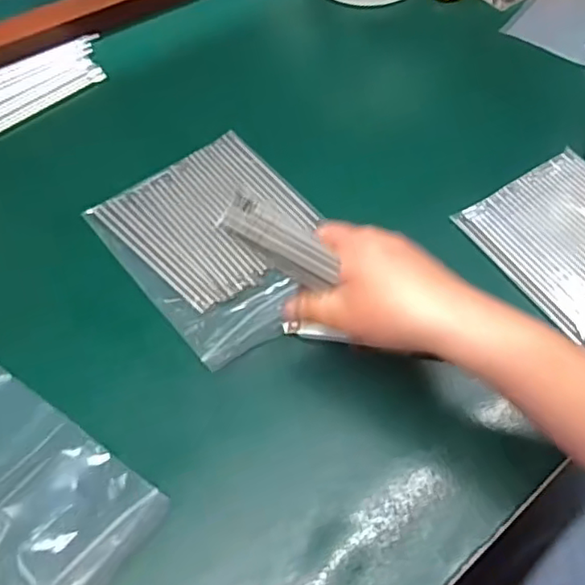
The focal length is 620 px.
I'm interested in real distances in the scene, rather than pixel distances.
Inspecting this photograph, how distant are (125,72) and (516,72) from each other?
474 mm

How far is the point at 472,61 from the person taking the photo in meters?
0.702

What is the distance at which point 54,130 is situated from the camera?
2.552 feet

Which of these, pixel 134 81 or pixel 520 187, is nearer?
pixel 520 187

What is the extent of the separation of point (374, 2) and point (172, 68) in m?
0.271

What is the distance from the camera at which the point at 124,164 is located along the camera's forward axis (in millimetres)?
831

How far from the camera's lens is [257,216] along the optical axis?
14.64 inches

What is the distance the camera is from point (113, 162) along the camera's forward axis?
0.824m

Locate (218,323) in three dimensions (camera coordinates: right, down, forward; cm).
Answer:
(-4.9, 2.0, 48.0)

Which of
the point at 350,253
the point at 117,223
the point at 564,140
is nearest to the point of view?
the point at 350,253

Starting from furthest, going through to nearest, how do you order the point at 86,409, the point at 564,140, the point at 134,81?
the point at 134,81 → the point at 564,140 → the point at 86,409

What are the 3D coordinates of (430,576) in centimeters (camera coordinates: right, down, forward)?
(8.5, 16.7, 37.4)

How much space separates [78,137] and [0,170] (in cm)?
9.1

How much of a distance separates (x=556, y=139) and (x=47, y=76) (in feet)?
1.794

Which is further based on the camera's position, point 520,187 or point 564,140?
point 564,140

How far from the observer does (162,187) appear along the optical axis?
56.6 centimetres

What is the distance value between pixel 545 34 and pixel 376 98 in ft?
0.787

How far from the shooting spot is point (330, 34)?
0.774 meters

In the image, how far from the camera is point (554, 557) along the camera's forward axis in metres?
0.498

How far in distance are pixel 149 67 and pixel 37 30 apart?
127 mm

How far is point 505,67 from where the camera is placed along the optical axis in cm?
67.7

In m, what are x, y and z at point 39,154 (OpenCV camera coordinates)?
(-0.281, -0.164, 0.777)

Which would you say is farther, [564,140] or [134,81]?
[134,81]
